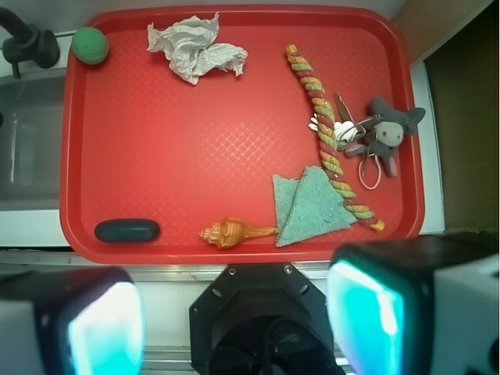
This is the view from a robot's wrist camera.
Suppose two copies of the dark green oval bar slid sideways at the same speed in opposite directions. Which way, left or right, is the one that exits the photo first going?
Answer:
Left
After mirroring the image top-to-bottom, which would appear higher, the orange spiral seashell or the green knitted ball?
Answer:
The orange spiral seashell
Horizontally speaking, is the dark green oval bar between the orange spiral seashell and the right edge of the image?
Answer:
No
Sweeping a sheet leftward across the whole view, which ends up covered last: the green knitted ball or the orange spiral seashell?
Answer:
The green knitted ball
